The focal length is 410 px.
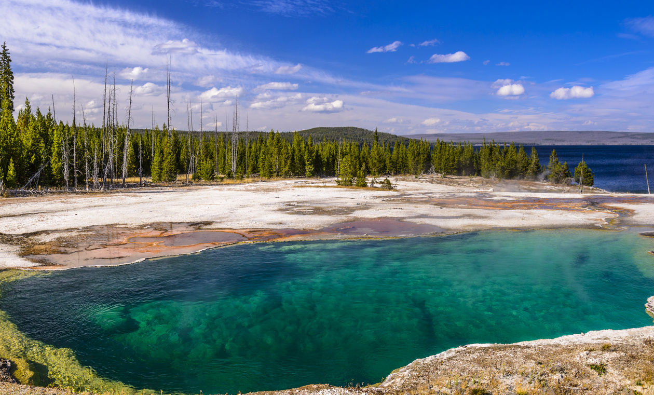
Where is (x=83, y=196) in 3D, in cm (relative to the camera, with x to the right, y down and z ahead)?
(-2456, -8, 3932)

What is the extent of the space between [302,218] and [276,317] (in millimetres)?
16525

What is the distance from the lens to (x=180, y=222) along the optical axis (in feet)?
86.3

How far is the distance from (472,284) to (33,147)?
4748cm

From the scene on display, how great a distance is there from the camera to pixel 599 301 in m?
15.7

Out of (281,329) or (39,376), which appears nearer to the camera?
(39,376)

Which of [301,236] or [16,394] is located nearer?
[16,394]

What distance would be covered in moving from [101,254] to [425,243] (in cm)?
1658

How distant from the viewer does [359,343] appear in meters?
11.6

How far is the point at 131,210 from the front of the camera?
1198 inches

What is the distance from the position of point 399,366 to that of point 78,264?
1353cm

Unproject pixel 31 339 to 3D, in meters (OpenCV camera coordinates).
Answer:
(-7.70, 3.72, 9.96)

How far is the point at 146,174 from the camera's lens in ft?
249

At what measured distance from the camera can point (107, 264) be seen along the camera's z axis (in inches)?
651

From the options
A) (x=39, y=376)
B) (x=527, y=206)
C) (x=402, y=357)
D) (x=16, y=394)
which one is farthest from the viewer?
(x=527, y=206)

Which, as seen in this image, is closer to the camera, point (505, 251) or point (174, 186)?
point (505, 251)

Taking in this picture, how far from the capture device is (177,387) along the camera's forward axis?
8.75 meters

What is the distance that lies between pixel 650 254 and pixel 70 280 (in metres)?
26.5

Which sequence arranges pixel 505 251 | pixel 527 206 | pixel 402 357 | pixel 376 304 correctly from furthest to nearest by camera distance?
pixel 527 206
pixel 505 251
pixel 376 304
pixel 402 357

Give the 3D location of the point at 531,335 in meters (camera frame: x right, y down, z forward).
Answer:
(5.83, 3.99, 12.69)

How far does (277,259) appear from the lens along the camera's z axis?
760 inches

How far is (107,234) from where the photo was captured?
2167 cm

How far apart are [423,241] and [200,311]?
1445cm
